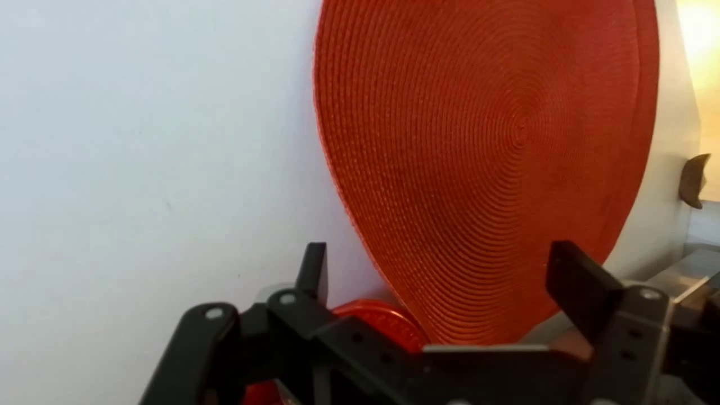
**Using depth, how far is the surface at column 511, row 171 from the white counter at pixel column 169, row 140?
A: 17 in B: 10 in**
B

**Using depth, how far is the surface at column 348, row 41 from the surface at column 671, row 83?
A: 18 in B: 28 in**
A

**Using depth, how far is the surface at column 378, row 106 from the surface at column 256, row 47?
A: 3 in B: 1 in C: 6 in**
A

**Using depth, how far is the surface at column 98, row 273 from the surface at column 422, row 96?
A: 8 in B: 5 in**
A

**what depth is the white counter at pixel column 169, row 140 at
A: 7 in B: 14 in**
A

**Tell me which of the surface at column 98, row 273 and the surface at column 378, row 106 is more distant from the lens.
A: the surface at column 98, row 273 B: the surface at column 378, row 106**
B

**depth of the surface at column 256, row 47
A: 8 in B: 5 in**
A

**What distance is the surface at column 511, row 171 from the camera at?
A: 13 in B: 8 in**
A

